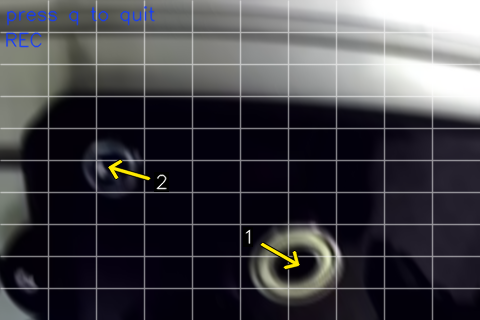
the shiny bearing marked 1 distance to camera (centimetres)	18.1
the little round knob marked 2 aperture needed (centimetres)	1.8
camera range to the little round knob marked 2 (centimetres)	15.8
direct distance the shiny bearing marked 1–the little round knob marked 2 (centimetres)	7.7
